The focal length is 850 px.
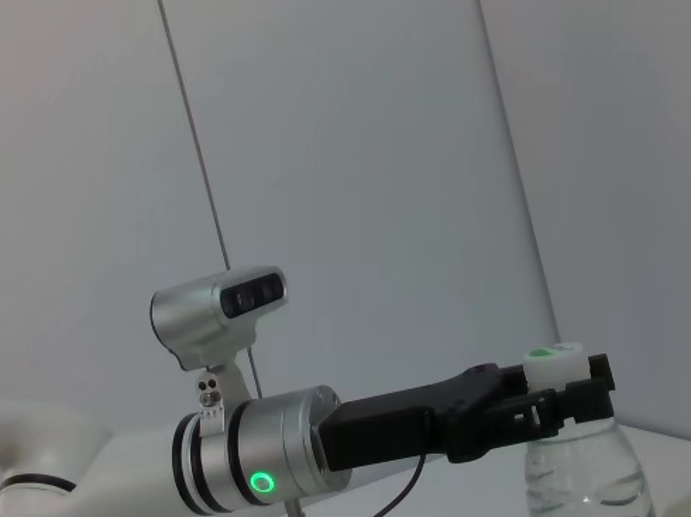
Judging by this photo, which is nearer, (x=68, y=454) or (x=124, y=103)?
(x=68, y=454)

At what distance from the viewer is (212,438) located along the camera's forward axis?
46.5 cm

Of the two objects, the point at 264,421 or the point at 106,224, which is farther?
the point at 106,224

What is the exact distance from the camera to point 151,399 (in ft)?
2.749

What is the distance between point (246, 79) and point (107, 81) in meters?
0.131

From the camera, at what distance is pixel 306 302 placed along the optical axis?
880 millimetres

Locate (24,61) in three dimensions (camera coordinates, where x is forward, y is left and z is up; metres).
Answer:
(0.803, 0.293, 0.181)

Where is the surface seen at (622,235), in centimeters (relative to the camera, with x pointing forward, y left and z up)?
(79.1, -26.0, 2.1)

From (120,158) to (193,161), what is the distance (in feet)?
0.223

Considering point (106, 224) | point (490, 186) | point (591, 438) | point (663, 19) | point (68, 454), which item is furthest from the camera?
point (490, 186)

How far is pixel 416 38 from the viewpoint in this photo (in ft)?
2.989

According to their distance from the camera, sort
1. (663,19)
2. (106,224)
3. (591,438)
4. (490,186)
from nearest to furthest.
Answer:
(591,438) → (663,19) → (106,224) → (490,186)

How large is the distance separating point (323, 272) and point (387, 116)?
0.590ft

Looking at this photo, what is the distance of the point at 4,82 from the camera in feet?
2.619

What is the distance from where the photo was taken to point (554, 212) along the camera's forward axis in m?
0.893

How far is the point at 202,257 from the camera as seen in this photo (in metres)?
0.852

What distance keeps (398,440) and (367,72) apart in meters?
0.544

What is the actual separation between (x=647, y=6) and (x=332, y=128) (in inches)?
13.27

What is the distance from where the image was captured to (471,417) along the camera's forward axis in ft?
1.370

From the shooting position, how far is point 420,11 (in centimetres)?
91.2

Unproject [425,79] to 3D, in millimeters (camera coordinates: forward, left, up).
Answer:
(914, -86, 193)

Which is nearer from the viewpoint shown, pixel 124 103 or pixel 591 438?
pixel 591 438

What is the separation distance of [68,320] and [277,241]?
0.688 ft
